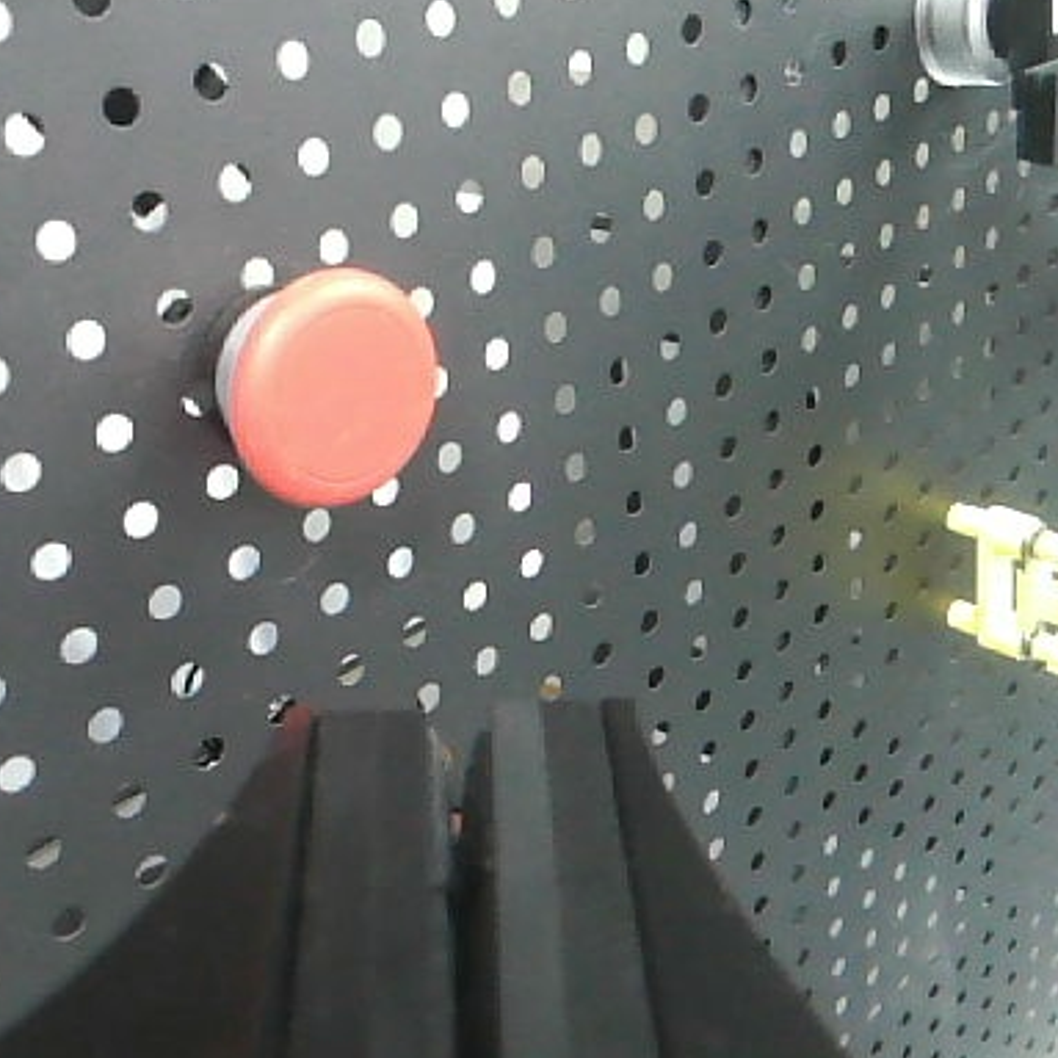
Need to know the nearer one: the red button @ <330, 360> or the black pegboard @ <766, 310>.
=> The red button
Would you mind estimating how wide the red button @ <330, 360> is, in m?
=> 0.038 meters
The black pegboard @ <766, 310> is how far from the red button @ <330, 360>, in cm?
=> 14.4 centimeters
